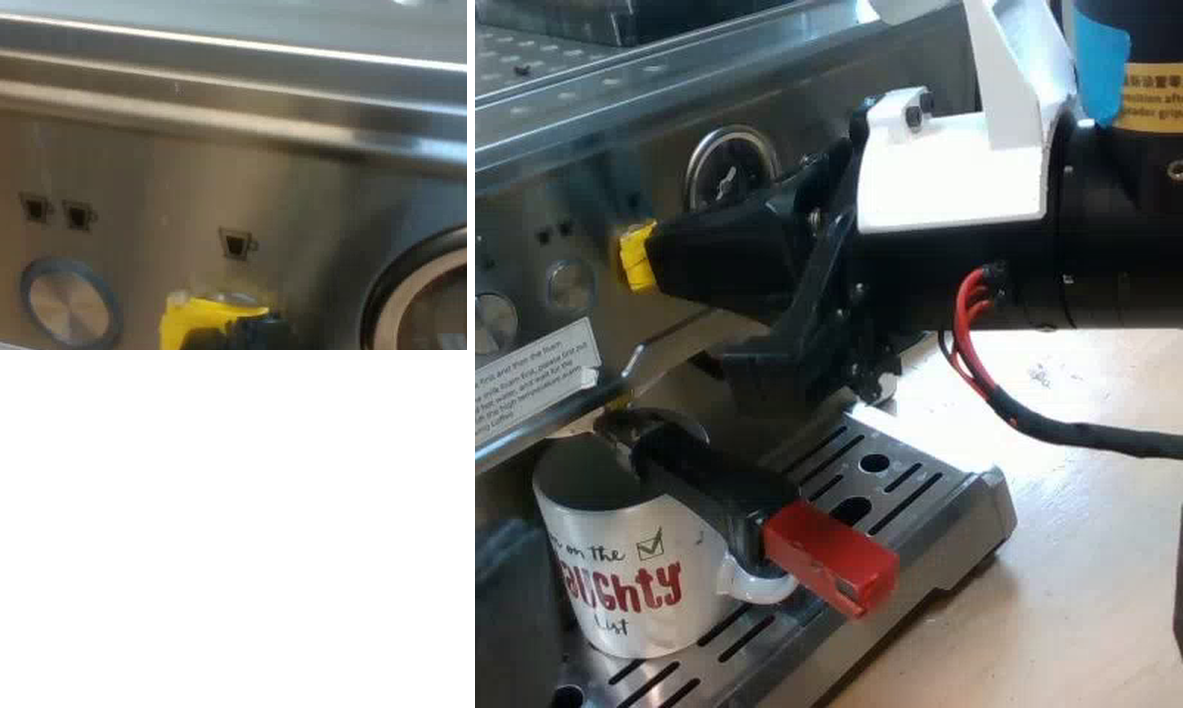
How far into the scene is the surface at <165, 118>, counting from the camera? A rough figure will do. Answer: About 11 cm.
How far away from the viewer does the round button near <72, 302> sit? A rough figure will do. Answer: Roughly 14 cm from the viewpoint.
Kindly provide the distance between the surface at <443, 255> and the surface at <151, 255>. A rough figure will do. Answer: 5 cm
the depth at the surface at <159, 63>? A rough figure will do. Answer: Looks like 11 cm.
